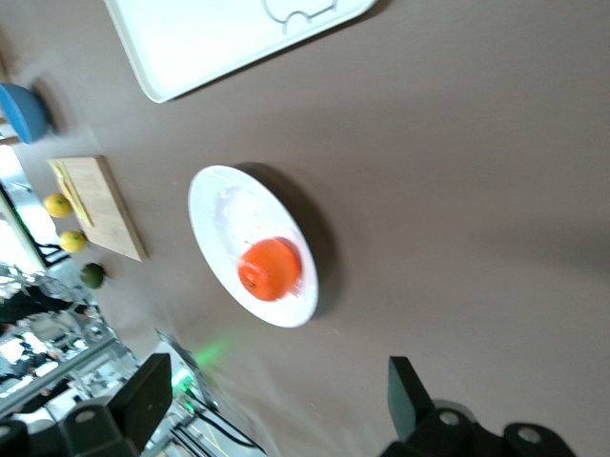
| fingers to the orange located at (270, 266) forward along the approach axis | 10 inches. |
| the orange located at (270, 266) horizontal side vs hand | Left. |
